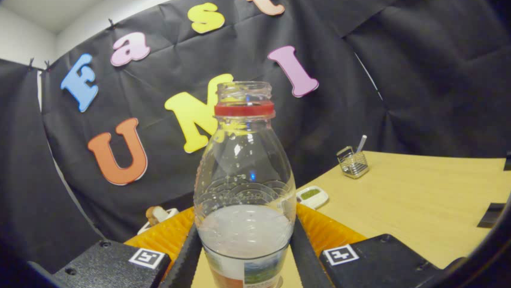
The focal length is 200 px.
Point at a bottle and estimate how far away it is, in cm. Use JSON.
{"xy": [244, 198], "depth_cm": 9.2}
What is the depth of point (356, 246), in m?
0.066
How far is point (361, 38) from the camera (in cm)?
84.9
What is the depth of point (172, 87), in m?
0.844
